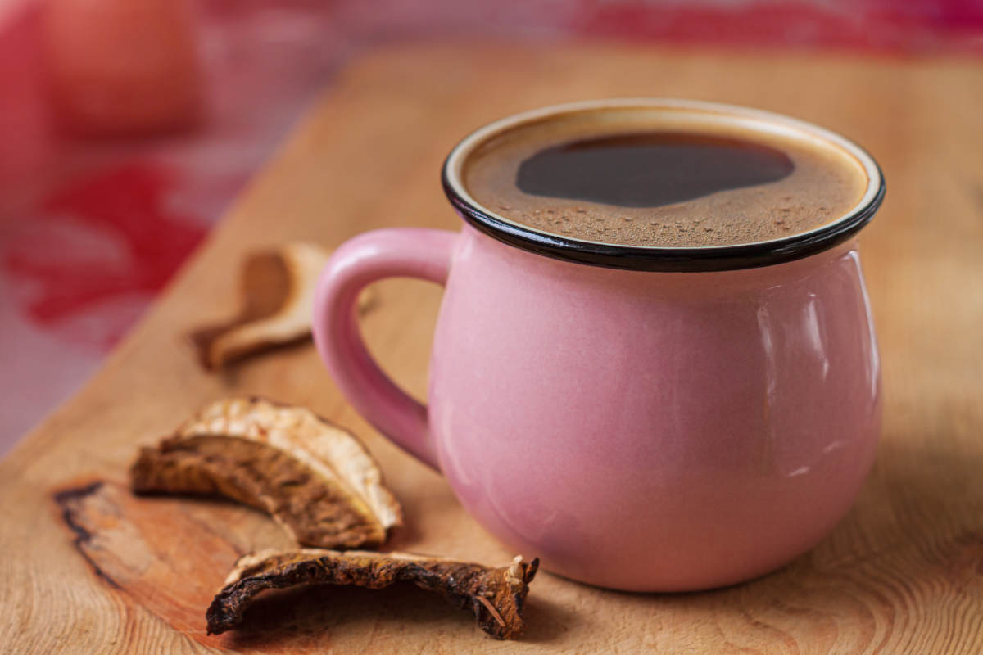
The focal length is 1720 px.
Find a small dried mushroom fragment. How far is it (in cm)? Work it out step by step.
Location: (379, 575)
Endpoints: (226, 580), (527, 586)
Apparent size = √((527 − 226)² + (586 − 580)²) = 301 px
Actual size ≈ 6.0 cm
Distance from the camera = focal length × actual size / apparent size = 1720 × 6.0 / 301 = 34.3 cm
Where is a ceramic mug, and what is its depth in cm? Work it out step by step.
Location: (632, 379)
Endpoints: (318, 328), (880, 418)
Apparent size = √((880 − 318)² + (418 − 328)²) = 569 px
Actual size ≈ 11.1 cm
Distance from the camera = focal length × actual size / apparent size = 1720 × 11.1 / 569 = 33.6 cm
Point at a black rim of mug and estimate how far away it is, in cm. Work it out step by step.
Location: (664, 255)
Endpoints: (452, 205), (865, 224)
Apparent size = √((865 − 452)² + (224 − 205)²) = 413 px
Actual size ≈ 7.6 cm
Distance from the camera = focal length × actual size / apparent size = 1720 × 7.6 / 413 = 31.7 cm
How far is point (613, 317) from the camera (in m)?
0.325
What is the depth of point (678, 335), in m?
0.324
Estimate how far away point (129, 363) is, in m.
0.454
